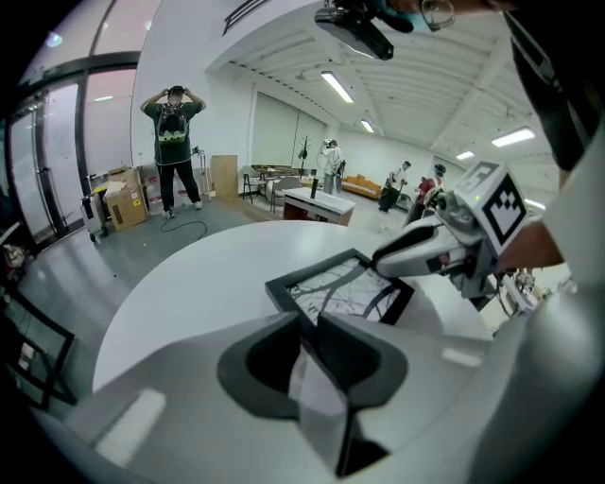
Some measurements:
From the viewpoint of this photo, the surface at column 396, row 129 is twelve feet away.
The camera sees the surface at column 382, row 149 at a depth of fifteen feet.
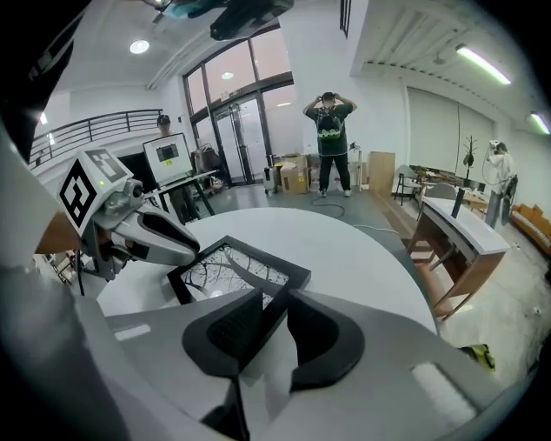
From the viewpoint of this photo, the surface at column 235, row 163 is twelve feet away.
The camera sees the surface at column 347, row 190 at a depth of seven feet.
